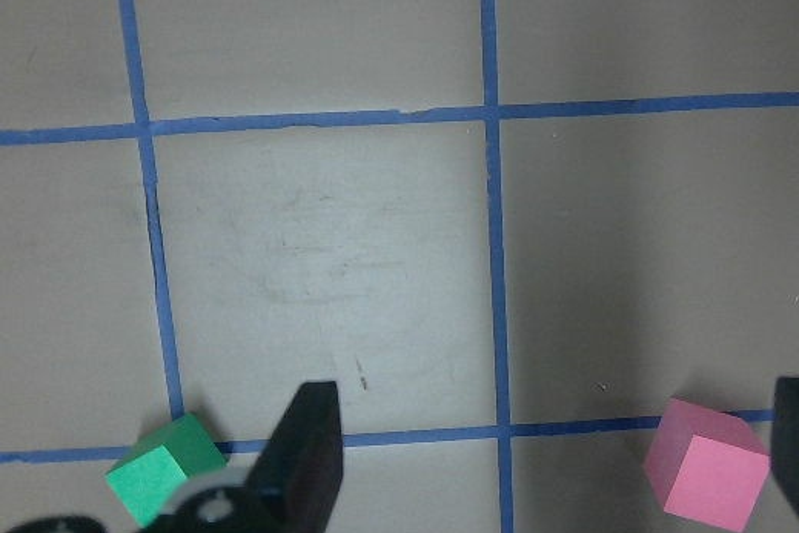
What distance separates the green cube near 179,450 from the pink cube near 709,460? around 14.5 in
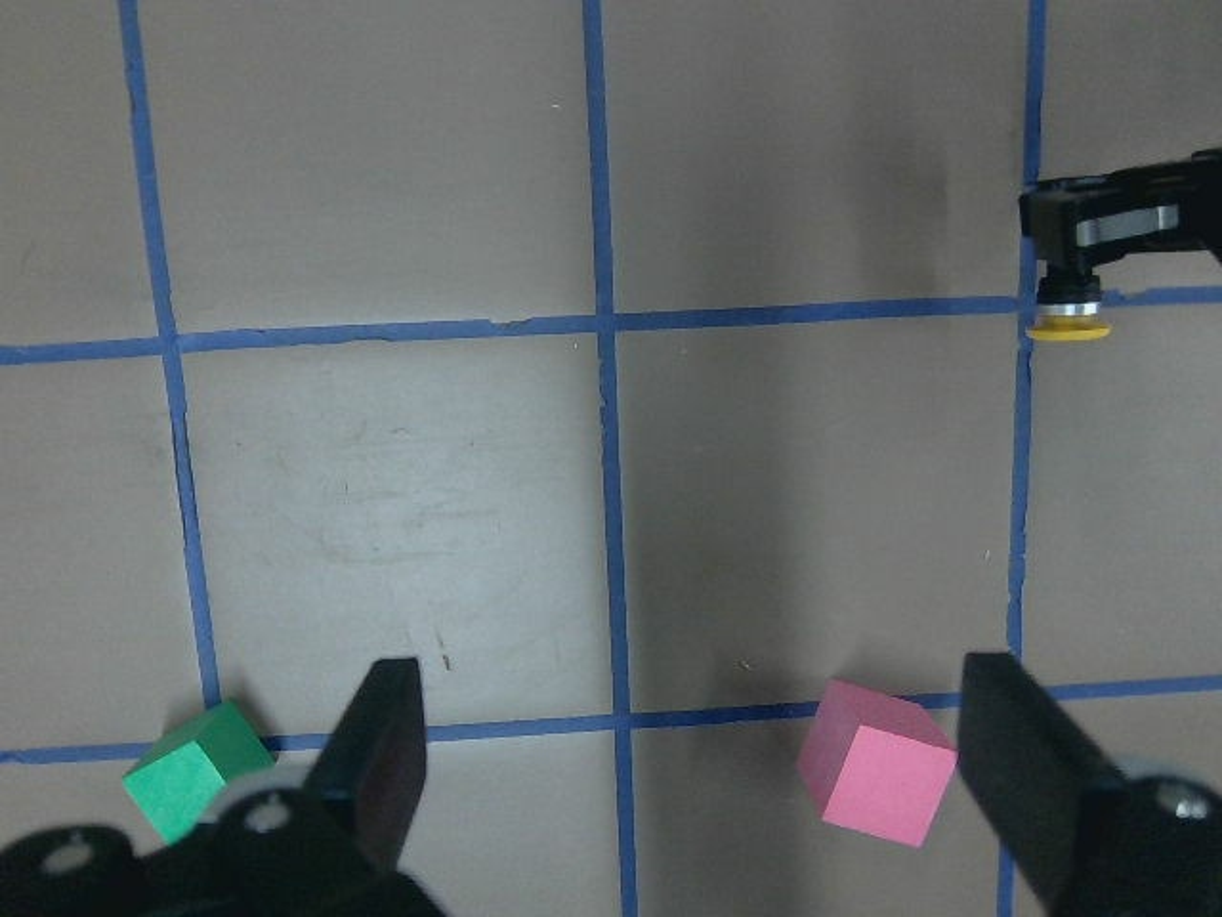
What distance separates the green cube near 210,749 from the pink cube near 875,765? around 14.5 in
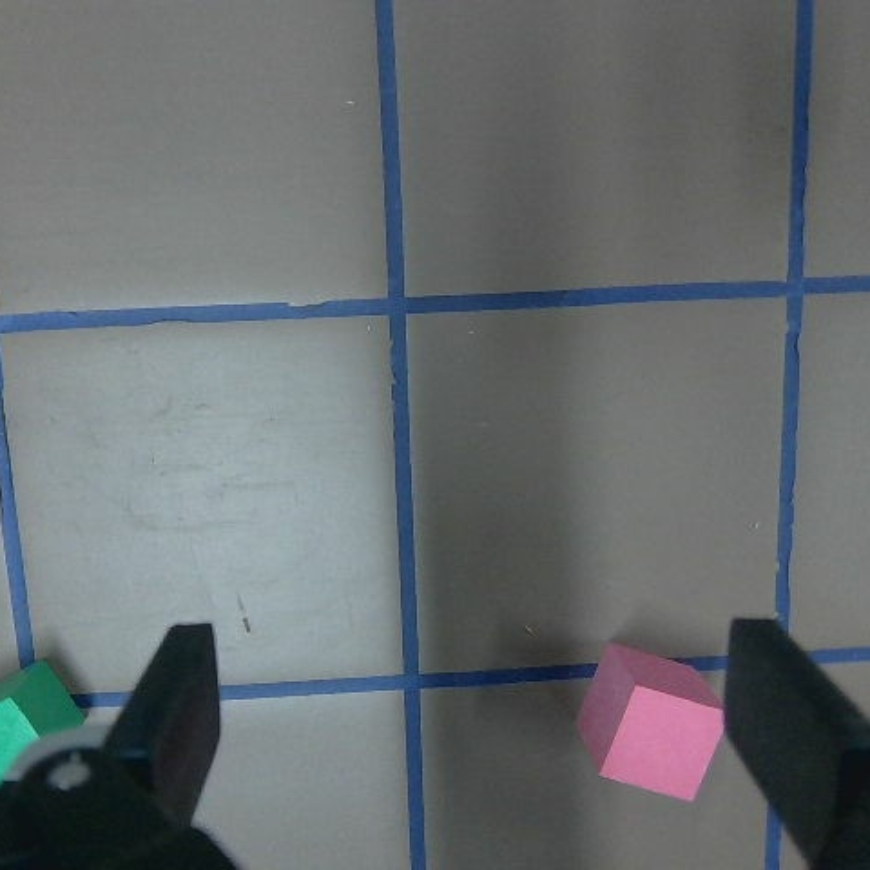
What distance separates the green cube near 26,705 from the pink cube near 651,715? around 14.5 in
